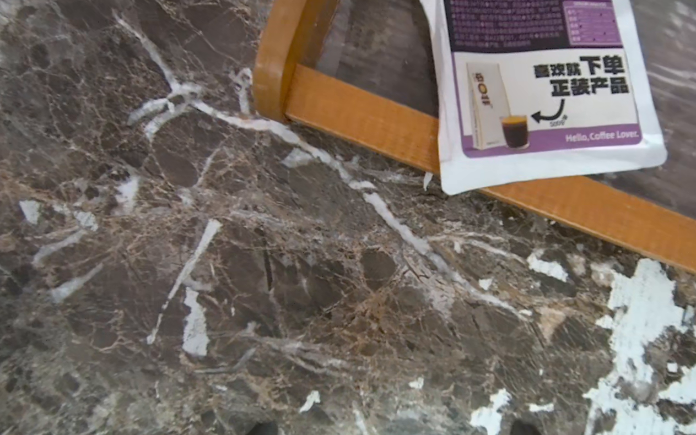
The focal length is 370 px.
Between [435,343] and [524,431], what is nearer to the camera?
[524,431]

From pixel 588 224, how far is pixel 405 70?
106 mm

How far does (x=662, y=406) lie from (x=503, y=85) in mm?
157

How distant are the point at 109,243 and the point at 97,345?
4.0 centimetres

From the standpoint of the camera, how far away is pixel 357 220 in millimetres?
171

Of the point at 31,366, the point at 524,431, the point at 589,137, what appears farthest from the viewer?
the point at 31,366

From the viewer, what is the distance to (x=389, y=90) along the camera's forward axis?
17.8cm

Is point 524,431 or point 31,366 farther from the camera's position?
point 31,366

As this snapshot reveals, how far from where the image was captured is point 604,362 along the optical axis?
0.515ft

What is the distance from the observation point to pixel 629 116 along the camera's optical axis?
0.144m

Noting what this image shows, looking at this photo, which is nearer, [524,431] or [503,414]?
[524,431]

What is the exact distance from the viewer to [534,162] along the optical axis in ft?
0.472

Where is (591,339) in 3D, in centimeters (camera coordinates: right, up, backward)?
(11.4, -5.4, -15.9)

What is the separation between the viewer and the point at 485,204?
170mm

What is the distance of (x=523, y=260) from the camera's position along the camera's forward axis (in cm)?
16.5

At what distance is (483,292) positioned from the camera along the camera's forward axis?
0.164 meters

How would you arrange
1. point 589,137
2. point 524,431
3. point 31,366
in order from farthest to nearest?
point 31,366 → point 589,137 → point 524,431

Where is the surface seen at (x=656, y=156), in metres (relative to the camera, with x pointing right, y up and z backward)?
(0.130, 0.024, -0.142)

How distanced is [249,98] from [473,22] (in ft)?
0.339

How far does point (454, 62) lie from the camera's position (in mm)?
145

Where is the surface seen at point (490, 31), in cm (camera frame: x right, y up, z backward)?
(5.9, 7.1, -14.9)

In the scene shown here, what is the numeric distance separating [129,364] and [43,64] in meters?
0.131

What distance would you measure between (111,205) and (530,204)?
18.0 centimetres
